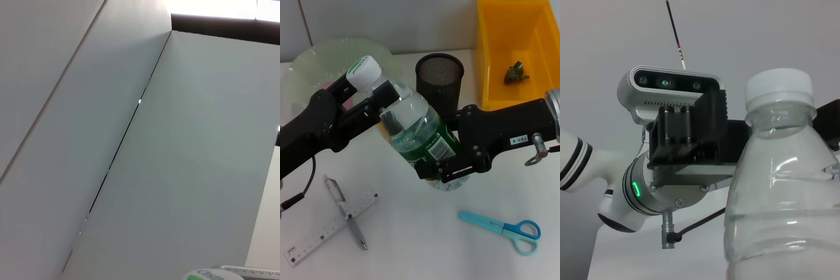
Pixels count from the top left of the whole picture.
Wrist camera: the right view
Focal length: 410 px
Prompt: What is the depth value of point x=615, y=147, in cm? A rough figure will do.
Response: 76 centimetres

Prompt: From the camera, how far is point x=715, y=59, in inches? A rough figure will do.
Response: 29 inches

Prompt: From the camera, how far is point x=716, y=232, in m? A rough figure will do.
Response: 0.65 metres

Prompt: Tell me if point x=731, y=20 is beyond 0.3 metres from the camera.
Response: yes

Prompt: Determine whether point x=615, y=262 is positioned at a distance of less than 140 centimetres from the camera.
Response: yes

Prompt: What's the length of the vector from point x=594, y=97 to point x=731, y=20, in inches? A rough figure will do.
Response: 11 inches

